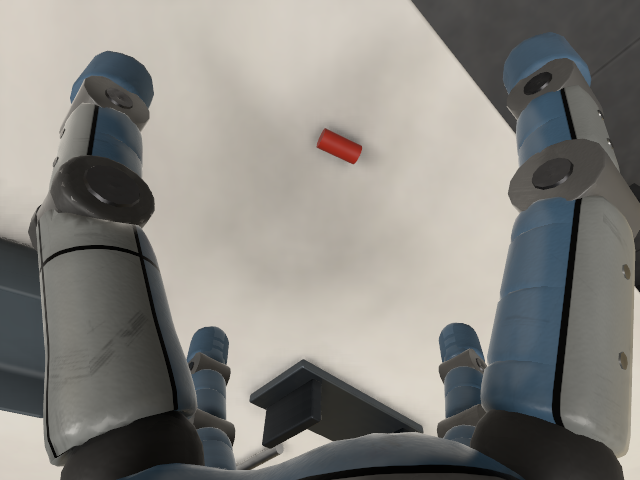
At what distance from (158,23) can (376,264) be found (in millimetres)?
166

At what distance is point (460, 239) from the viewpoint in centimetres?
22.0

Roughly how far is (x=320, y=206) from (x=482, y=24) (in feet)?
2.61

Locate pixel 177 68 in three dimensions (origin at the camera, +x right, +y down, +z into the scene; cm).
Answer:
(-6.4, -7.6, 16.5)

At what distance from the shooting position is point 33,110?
6.94 inches

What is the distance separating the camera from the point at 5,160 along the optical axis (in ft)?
0.63

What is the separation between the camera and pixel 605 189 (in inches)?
2.13

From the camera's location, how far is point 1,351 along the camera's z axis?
279 mm

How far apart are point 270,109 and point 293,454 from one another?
353 mm

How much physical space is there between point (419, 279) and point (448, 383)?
115 millimetres

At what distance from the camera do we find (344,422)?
12.99 inches

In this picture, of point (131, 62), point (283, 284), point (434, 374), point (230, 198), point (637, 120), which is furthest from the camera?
point (637, 120)

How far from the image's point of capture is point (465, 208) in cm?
20.7

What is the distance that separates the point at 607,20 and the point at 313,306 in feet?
3.09

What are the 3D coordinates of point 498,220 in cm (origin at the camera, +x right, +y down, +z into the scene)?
(10.2, -1.1, 21.2)

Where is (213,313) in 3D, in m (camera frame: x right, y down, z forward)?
(-0.075, 0.051, 0.259)

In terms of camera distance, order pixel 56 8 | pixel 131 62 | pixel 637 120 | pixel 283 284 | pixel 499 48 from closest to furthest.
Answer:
1. pixel 131 62
2. pixel 56 8
3. pixel 283 284
4. pixel 499 48
5. pixel 637 120

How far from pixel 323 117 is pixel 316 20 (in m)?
0.04

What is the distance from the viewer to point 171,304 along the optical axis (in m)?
0.25

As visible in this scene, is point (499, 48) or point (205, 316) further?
point (499, 48)

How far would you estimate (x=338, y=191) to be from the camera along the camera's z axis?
201mm

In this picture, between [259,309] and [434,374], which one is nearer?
[259,309]

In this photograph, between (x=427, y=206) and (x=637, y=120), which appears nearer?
(x=427, y=206)
